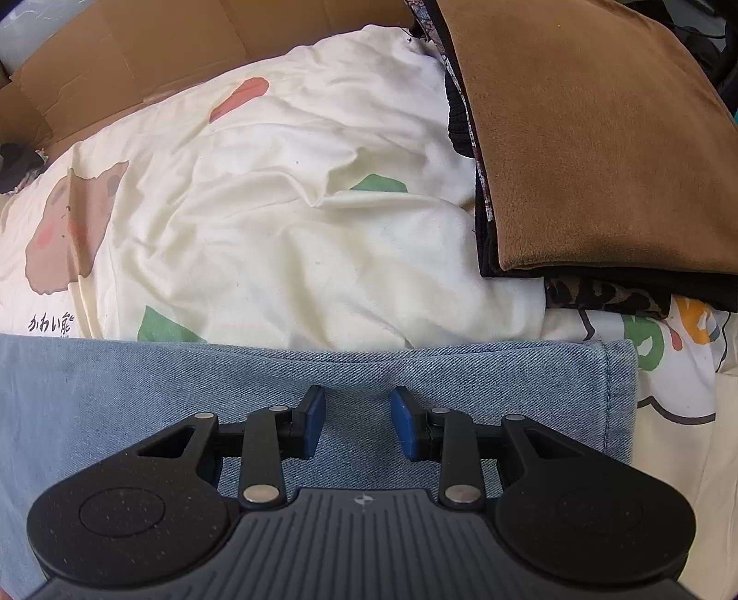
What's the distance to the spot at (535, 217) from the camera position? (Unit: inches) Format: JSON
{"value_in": 4.7}
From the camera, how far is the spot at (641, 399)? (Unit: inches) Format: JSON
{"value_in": 5.4}
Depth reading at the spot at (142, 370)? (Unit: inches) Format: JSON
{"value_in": 6.4}
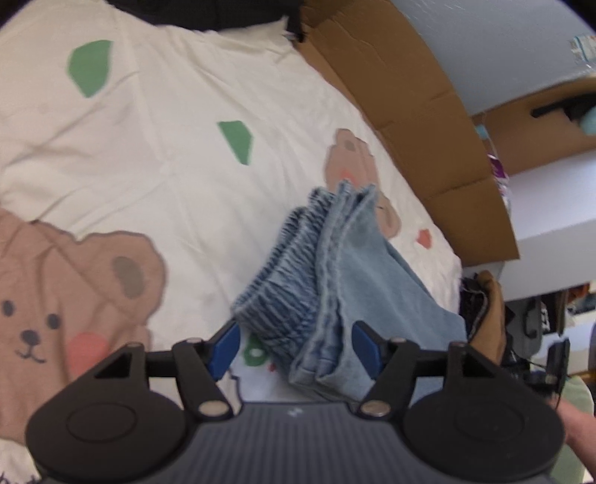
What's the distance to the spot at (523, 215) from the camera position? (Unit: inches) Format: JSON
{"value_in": 22.8}
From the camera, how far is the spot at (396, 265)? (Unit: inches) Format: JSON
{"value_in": 14.4}
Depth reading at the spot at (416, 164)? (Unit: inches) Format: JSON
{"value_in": 22.6}
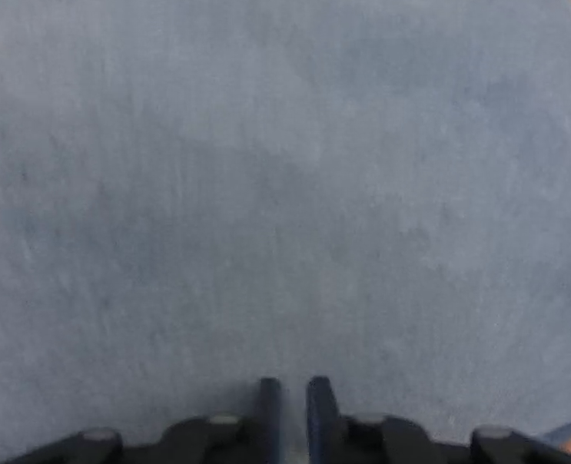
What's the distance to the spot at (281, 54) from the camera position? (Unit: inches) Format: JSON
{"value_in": 6.7}
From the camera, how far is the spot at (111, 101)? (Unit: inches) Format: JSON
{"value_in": 5.4}
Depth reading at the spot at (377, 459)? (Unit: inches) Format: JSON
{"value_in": 3.6}
